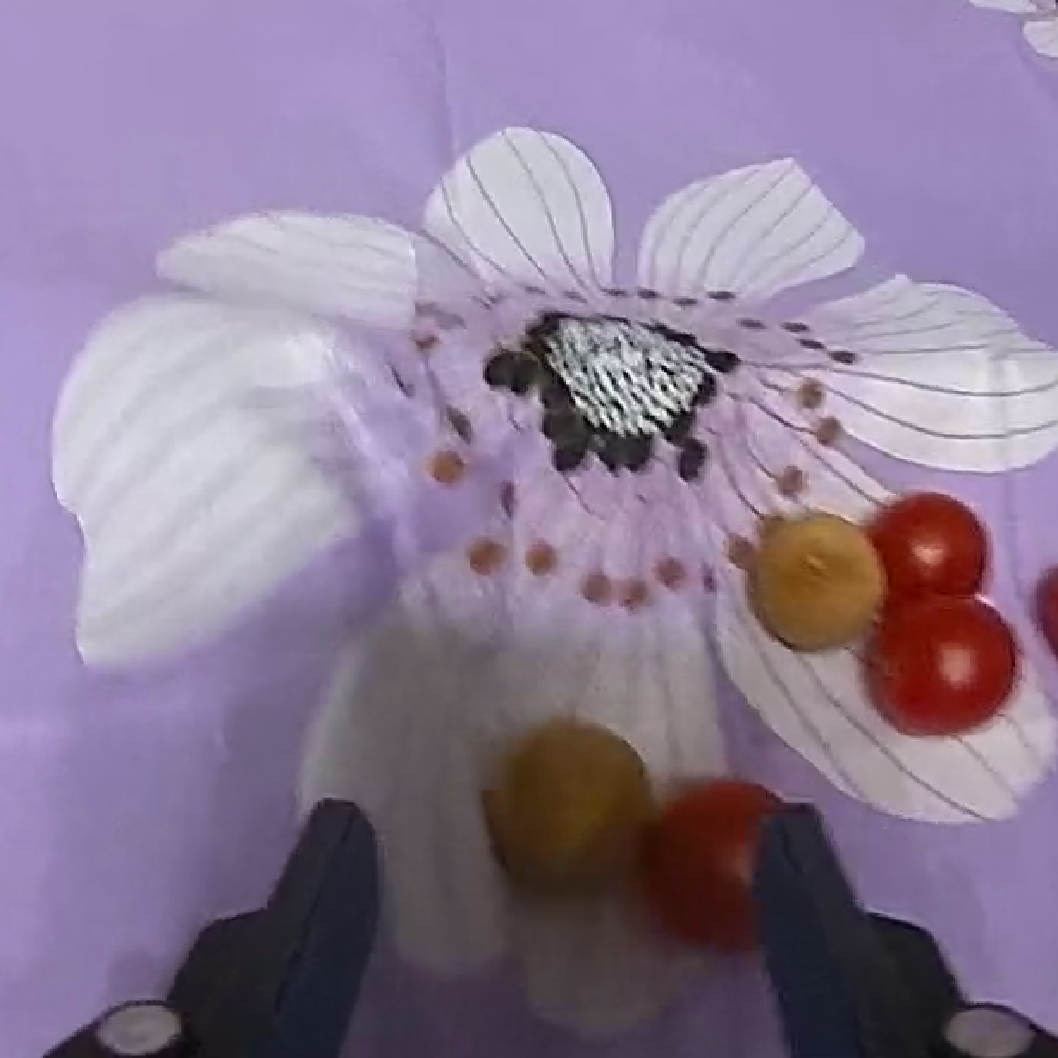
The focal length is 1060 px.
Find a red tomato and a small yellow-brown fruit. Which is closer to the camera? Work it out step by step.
Red tomato: pixel (699, 850), depth ≈ 16.0 cm
Small yellow-brown fruit: pixel (814, 563), depth ≈ 20.2 cm
Comparison: 16.0 < 20.2
Closer to the camera: red tomato
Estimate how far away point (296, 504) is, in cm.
17.2
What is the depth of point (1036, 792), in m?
0.201
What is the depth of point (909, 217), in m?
0.310
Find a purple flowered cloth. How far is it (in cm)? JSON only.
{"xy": [288, 88], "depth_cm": 30.1}
